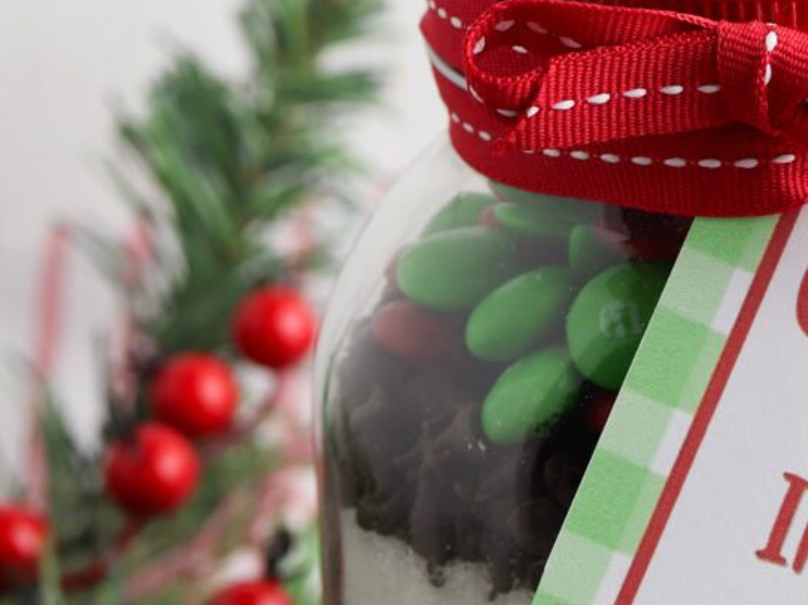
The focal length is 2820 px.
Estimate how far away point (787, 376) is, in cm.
28.7
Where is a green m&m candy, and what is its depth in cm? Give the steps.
Position in the image: (613, 319)
Edge pixels: (586, 376), (640, 264)
Size in pixels = √((640 - 586)² + (376 - 264)²) = 124 px
Physical size ≈ 1.3 cm
Depth = focal length × physical size / size in pixels = 2820 × 1.3 / 124 = 29.6 cm
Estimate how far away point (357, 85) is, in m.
0.461
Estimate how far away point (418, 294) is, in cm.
31.0
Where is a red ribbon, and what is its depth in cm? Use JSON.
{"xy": [764, 99], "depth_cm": 27.6}
